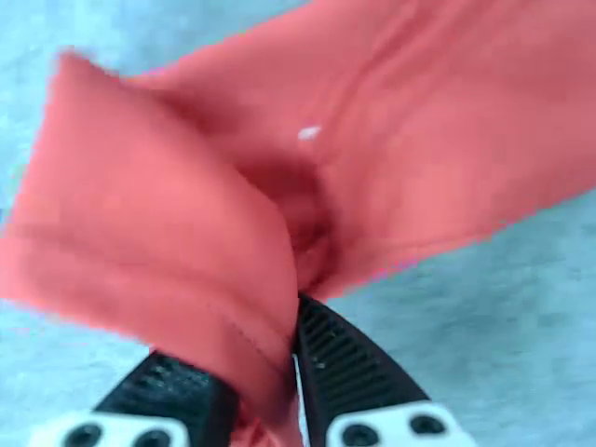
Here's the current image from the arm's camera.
Camera-to-point [523, 196] range? Write numbers in words. sixteen centimetres
distance camera point [481, 351]
Write numbers in words. twenty-one centimetres
Is point [507, 274] at less than 9 centimetres from the camera? (yes/no) no
Distance of point [40, 366] relative to point [507, 274]? Write numbers in words. twenty-four centimetres
How far off is point [339, 336] from whoever took this picture? Write numbers in words. ten centimetres
am i right that point [475, 64] is further from camera than point [311, 339]
(yes/no) yes
Depth to point [40, 366], please. Write numbers in words. twenty-two centimetres
